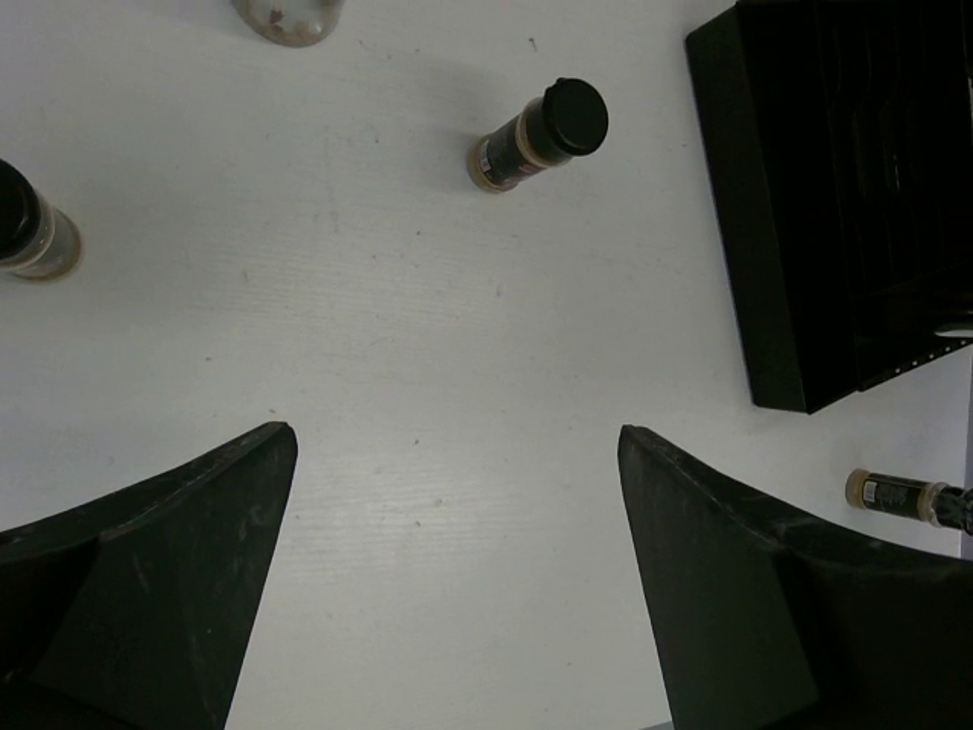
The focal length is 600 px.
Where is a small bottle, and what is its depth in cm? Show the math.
Pixel: (563, 125)
Edge pixels: (519, 115), (557, 164)
Size in pixels = sqrt((557 - 519)^2 + (164 - 115)^2) = 62 px
Physical size: about 3.5 cm
Distance = focal length * physical size / size in pixels = 600 * 3.5 / 62 = 33.9 cm
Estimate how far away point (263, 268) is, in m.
0.354
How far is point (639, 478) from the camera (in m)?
0.132
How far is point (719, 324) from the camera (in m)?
0.507
